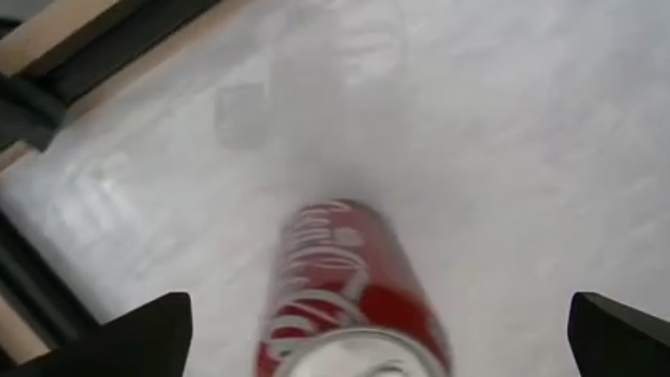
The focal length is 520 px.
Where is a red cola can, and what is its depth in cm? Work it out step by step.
Position in the image: (351, 371)
Edges: (265, 322), (449, 359)
Apparent size = √((449 - 265)² + (359 - 322)²) = 188 px
Actual size ≈ 5.8 cm
Depth = focal length × actual size / apparent size = 520 × 5.8 / 188 = 16.0 cm
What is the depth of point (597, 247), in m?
0.278
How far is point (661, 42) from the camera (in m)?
0.246
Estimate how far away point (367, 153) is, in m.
0.256
